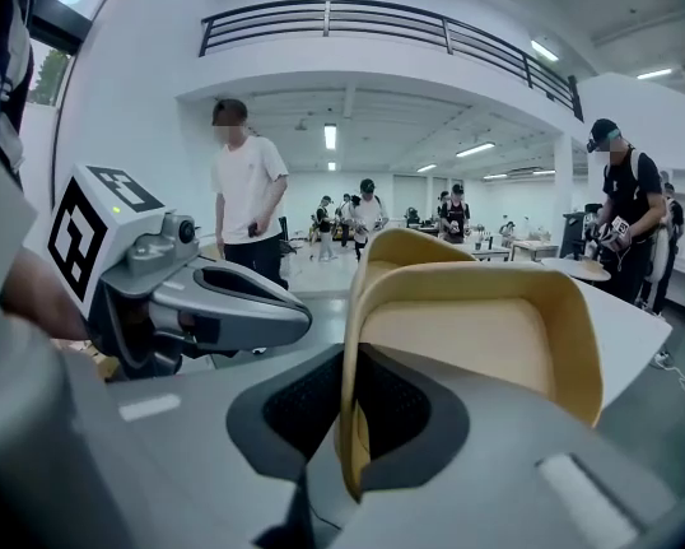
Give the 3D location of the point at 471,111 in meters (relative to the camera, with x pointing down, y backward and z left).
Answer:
(-2.373, -1.887, -1.890)

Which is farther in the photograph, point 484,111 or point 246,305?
point 484,111

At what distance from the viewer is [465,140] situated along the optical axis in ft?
10.369

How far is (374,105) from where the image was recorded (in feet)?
7.335

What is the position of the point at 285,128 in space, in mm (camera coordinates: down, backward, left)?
(-2765, -3028, 1136)

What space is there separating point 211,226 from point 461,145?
17.777ft

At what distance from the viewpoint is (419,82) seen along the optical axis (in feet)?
4.434

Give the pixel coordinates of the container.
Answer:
(470, 327)

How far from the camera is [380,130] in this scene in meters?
3.202

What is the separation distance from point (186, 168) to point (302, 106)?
6.167 feet

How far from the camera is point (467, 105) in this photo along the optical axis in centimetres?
184.0

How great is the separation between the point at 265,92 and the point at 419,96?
6.874 ft

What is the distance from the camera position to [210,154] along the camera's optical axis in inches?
86.33

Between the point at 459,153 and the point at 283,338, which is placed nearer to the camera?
the point at 283,338

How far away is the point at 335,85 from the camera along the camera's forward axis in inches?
70.10

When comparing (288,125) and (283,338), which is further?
(288,125)

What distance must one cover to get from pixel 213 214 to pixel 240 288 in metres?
3.121

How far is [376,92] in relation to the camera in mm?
1887
